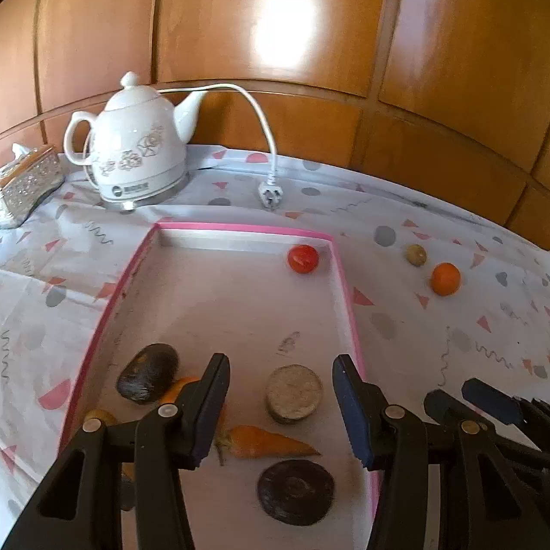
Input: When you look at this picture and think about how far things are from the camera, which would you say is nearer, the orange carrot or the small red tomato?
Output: the orange carrot
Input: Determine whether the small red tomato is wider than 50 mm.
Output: no
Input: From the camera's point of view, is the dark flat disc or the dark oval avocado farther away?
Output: the dark oval avocado
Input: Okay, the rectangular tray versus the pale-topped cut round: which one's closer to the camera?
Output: the pale-topped cut round
